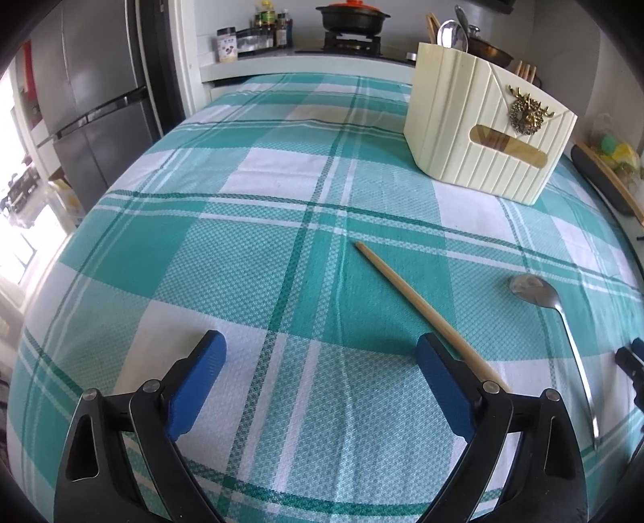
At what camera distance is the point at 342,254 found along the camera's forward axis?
0.488 feet

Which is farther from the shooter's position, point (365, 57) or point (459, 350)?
point (365, 57)

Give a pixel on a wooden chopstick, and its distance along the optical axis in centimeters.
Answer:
(418,305), 12.5 centimeters

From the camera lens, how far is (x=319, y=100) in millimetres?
340

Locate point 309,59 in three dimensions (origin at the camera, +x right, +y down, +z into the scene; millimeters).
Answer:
(-25, -499, 447)

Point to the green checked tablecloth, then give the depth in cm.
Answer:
(250, 250), 15.0 cm

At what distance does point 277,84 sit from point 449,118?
1.416ft

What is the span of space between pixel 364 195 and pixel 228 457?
18.9 centimetres

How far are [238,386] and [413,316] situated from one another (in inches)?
3.75

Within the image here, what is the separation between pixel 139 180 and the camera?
20.5 cm

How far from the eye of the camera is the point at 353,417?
0.310 feet

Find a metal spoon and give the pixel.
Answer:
(564, 322)

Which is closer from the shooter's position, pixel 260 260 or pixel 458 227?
pixel 260 260

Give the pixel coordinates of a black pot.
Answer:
(352, 17)

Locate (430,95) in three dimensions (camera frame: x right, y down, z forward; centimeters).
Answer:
(9.8, -15.3, 16.7)

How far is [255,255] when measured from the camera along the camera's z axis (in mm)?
147

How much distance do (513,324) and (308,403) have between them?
13.2 centimetres

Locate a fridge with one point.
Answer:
[93, 100]

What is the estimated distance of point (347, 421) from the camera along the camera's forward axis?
0.306 ft

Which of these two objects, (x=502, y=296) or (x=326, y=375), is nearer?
(x=326, y=375)

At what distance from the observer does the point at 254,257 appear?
0.478 feet

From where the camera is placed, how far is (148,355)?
0.105 m

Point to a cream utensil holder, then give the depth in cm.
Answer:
[487,136], 15.5 cm
